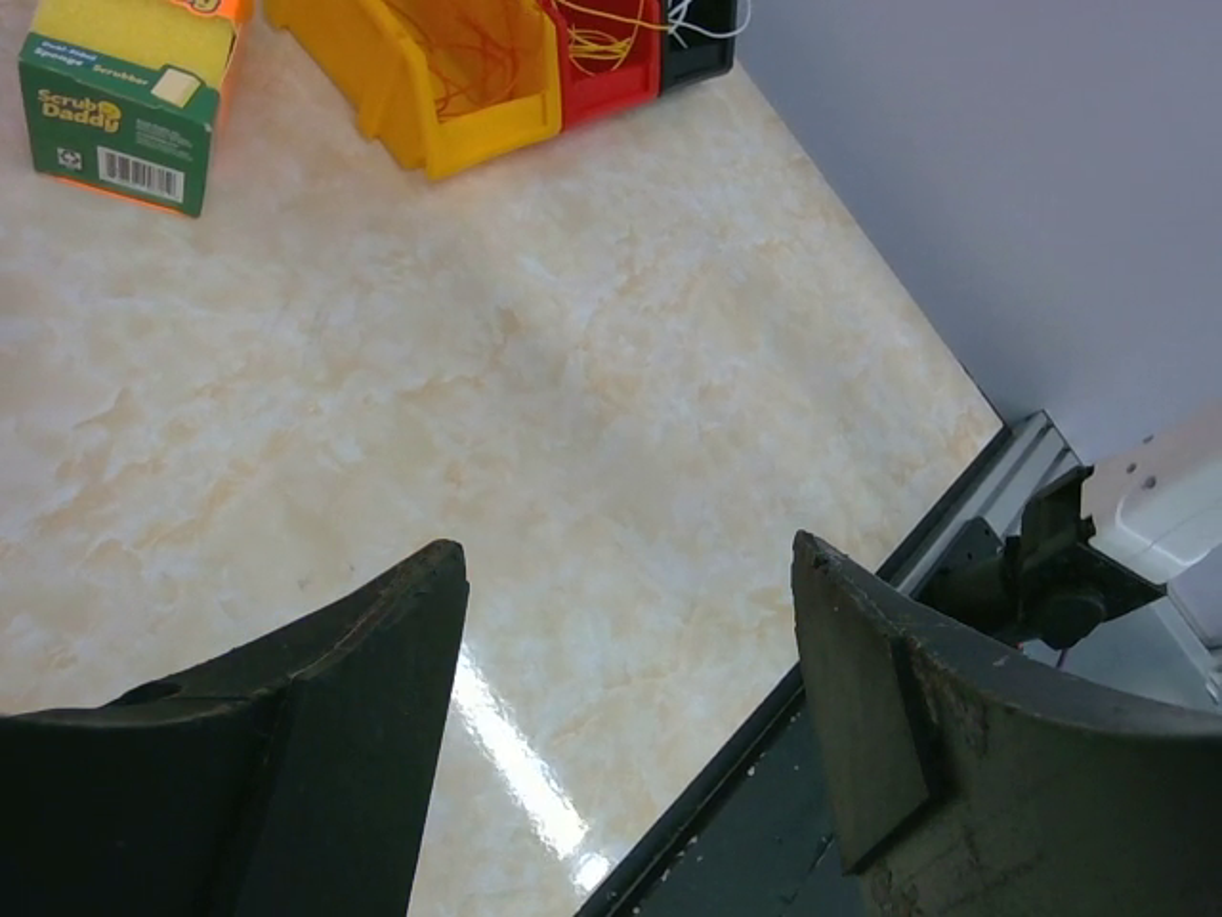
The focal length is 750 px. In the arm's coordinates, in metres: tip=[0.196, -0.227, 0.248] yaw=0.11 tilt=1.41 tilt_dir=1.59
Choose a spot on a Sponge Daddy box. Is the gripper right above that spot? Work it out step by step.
Sponge Daddy box: pixel (125, 77)
Going straight down, the gripper lands at: (367, 733)
Error right in the image: about -0.164 m
Error up in the image: about 0.245 m
Image right, in the arm's axes = (cos(yaw), sin(yaw)) = (cos(0.11), sin(0.11)) = (0.994, 0.110)
Image up, in the arm's axes = (-sin(yaw), cos(yaw)) = (-0.110, 0.994)
Move = error right * image right + error up * image up = -0.164 * (0.994, 0.110) + 0.245 * (-0.110, 0.994) = (-0.190, 0.225) m
Goal = tip + move = (0.196, -0.227) + (-0.190, 0.225) = (0.006, -0.002) m
Distance to move = sqrt((-0.190)^2 + 0.225^2) = 0.294 m
Lined up (within 0.02 m)? 0.294 >= 0.02, so no
